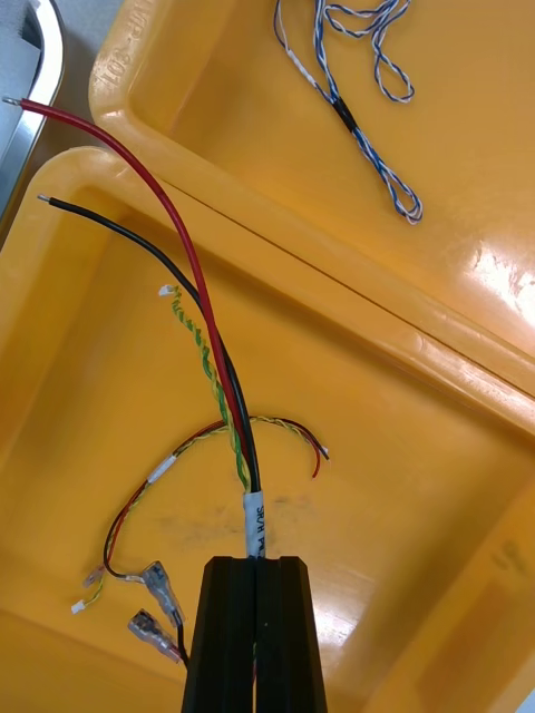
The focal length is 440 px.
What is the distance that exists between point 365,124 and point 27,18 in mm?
175

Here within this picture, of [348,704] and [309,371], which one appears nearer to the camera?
[309,371]

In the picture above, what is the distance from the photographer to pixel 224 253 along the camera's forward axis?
18.0 centimetres

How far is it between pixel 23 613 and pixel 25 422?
0.434 ft

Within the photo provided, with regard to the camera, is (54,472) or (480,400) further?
(54,472)

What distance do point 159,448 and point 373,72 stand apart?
0.238 metres

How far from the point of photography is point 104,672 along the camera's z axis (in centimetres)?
28.5

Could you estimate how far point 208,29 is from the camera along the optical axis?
0.214 m

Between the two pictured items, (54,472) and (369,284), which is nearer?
(369,284)

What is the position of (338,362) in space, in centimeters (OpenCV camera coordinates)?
(4.7, 0.4, 25.9)

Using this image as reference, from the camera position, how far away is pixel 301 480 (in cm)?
27.3

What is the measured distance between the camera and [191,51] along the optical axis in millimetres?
209

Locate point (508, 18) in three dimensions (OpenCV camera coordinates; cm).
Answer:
(12.9, -17.4, 22.4)

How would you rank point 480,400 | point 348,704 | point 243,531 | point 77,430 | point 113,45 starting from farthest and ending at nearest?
point 348,704, point 243,531, point 77,430, point 480,400, point 113,45

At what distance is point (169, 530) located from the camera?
0.904ft

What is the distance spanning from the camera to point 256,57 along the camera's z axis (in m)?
0.223

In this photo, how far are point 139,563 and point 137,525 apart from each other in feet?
0.089

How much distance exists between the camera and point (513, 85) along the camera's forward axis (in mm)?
231

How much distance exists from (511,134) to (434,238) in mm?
67

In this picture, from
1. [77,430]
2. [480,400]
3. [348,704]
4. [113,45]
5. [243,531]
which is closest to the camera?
[113,45]

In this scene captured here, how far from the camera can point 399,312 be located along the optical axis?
0.624ft

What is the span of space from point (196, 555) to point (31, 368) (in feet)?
0.502

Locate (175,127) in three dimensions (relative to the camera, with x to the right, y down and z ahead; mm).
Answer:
(-43, -120, 228)
